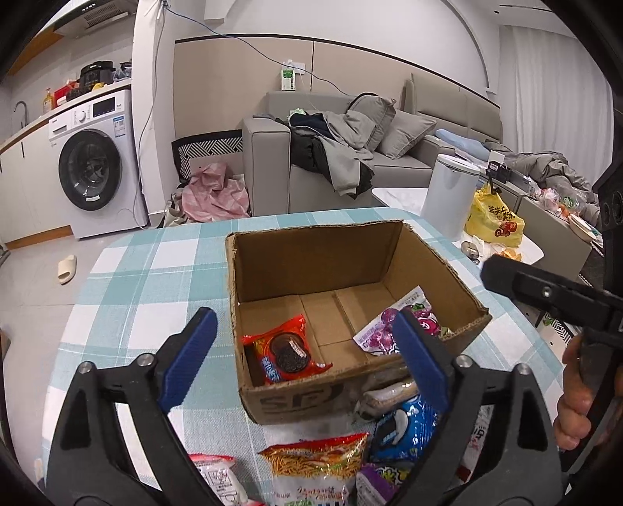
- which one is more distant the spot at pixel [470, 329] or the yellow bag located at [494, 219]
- Comparing the spot at pixel [470, 329] with the yellow bag located at [494, 219], the object at greater depth is the yellow bag located at [494, 219].
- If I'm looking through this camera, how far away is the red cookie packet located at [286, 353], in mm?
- The camera sees the red cookie packet located at [286, 353] at a depth of 204 mm.
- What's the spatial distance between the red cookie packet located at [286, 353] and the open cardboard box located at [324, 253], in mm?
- The segment joining the red cookie packet located at [286, 353] and the open cardboard box located at [324, 253] has a length of 123 mm.
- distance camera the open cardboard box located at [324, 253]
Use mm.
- From where the picture was taken, the open cardboard box located at [324, 253] is about 279 mm away.
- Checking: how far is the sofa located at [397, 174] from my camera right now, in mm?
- The sofa located at [397, 174] is at a depth of 1443 mm.
